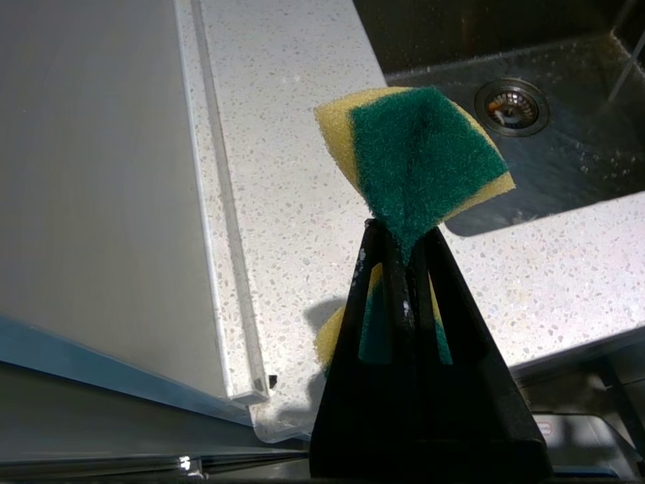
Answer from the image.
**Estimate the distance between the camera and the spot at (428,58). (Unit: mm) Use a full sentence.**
The camera depth at the spot at (428,58) is 643 millimetres.

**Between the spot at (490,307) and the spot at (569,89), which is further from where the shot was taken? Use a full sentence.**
Between the spot at (490,307) and the spot at (569,89), the one that lies farther from the camera is the spot at (569,89).

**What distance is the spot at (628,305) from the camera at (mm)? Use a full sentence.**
The camera is separated from the spot at (628,305) by 290 millimetres.

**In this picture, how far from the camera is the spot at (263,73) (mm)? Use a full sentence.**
Measured from the camera, the spot at (263,73) is 414 millimetres away.

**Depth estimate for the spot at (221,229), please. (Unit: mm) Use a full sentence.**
The depth of the spot at (221,229) is 302 millimetres.

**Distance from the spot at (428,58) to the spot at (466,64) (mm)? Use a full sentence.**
The Euclidean distance from the spot at (466,64) to the spot at (428,58) measures 64 millimetres.

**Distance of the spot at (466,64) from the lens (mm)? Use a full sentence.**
From the viewpoint of this photo, the spot at (466,64) is 655 millimetres away.

